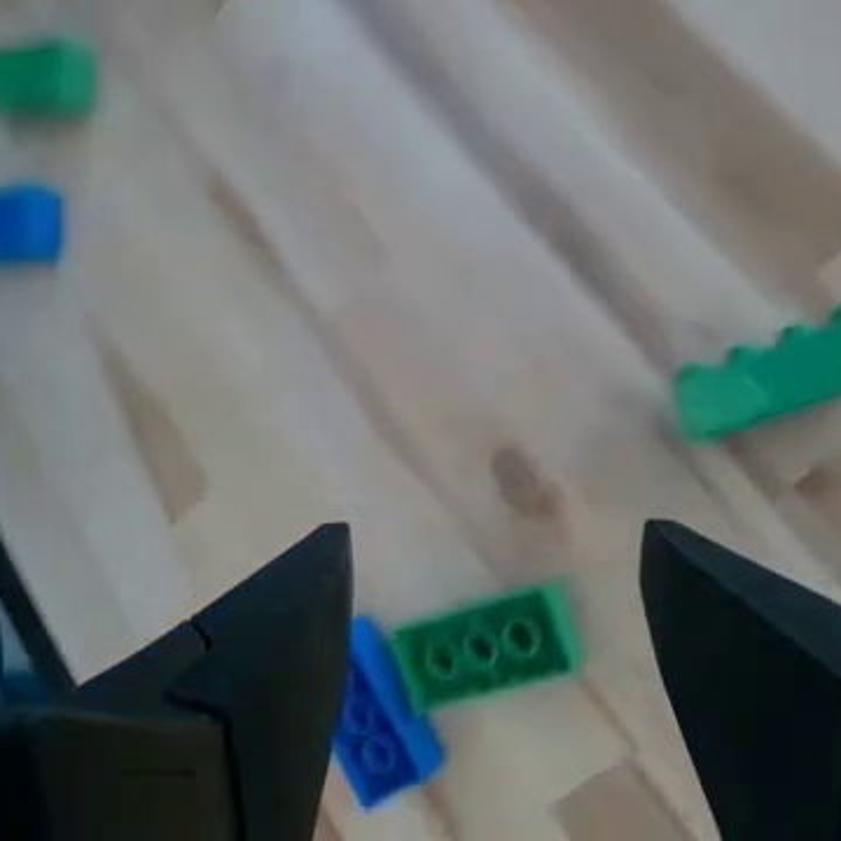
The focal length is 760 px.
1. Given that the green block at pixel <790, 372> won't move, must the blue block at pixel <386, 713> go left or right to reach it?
right
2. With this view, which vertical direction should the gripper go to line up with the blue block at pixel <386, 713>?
down
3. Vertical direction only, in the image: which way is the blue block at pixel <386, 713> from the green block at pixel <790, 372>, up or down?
down
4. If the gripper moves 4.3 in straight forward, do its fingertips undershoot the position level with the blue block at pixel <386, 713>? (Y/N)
Y
